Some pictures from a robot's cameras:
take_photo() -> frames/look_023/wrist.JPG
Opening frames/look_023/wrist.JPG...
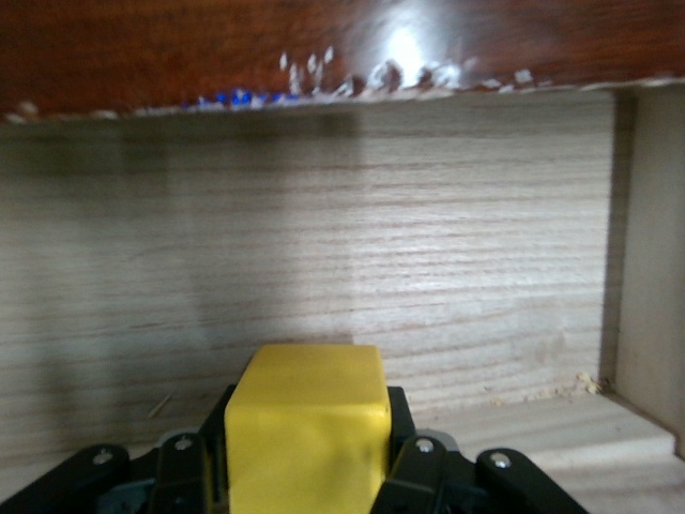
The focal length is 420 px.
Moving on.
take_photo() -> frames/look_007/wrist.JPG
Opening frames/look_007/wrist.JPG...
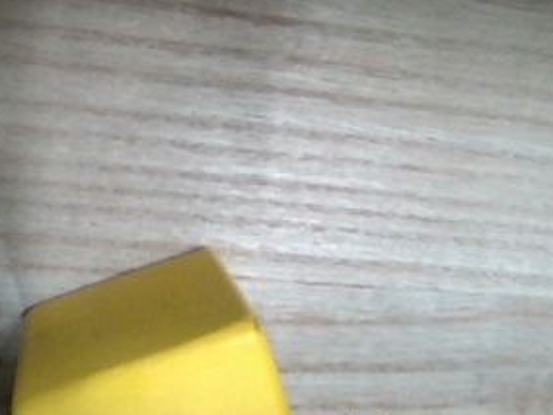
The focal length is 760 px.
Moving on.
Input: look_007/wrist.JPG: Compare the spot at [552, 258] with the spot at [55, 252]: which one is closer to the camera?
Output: The spot at [55, 252]
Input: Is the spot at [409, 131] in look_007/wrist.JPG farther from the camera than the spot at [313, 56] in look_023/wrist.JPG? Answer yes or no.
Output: Yes
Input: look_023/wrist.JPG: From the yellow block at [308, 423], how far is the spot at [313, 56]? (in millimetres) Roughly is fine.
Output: 94 mm
